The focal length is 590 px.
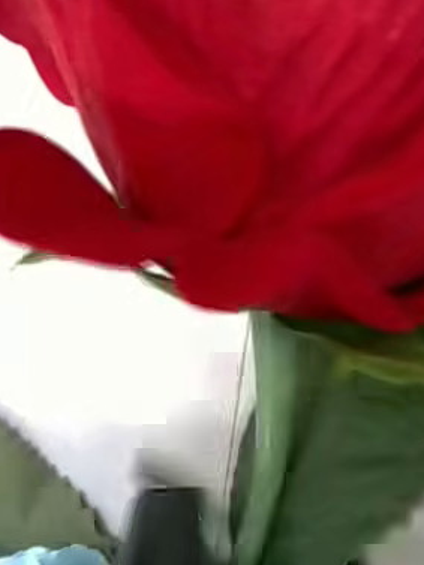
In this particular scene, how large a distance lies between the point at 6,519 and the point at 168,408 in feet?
0.174

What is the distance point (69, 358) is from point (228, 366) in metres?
0.043

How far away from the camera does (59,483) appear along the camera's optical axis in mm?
158

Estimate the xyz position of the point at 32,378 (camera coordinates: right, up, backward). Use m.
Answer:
(-0.047, -0.025, -0.158)

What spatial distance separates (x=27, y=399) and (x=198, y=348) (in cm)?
5.3

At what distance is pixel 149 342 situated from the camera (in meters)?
0.142

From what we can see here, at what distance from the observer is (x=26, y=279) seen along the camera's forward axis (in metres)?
0.153

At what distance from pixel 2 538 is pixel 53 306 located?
0.060m

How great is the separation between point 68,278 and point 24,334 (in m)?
0.022

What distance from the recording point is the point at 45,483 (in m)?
0.158

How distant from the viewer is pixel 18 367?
6.28 inches

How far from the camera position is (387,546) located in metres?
0.130

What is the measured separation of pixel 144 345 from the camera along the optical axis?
0.143m

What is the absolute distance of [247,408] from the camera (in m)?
0.136

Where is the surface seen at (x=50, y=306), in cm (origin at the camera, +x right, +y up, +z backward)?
(-4.1, -0.6, -15.1)

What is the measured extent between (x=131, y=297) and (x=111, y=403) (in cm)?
2.8

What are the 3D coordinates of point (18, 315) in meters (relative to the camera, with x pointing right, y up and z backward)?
(-0.050, -0.008, -0.156)

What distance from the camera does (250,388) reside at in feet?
0.441
